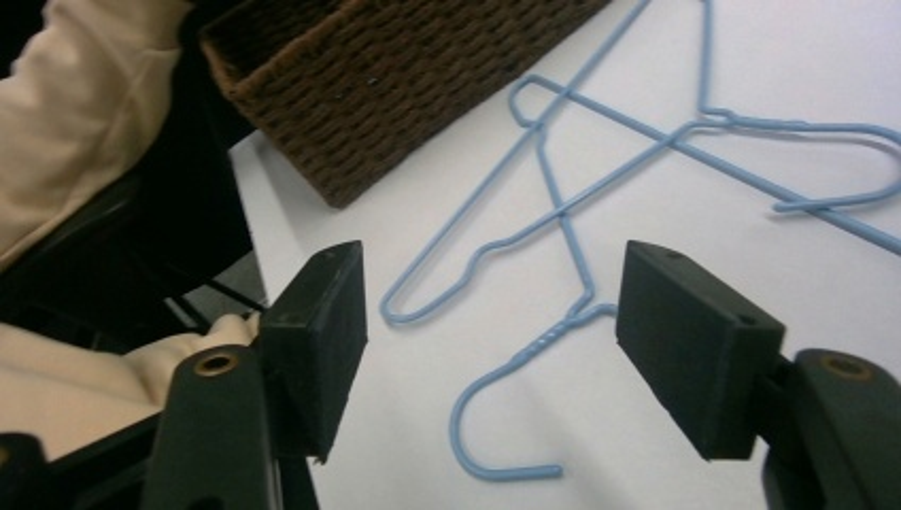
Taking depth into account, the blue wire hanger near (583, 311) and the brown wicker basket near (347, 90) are 23.0 cm apart.
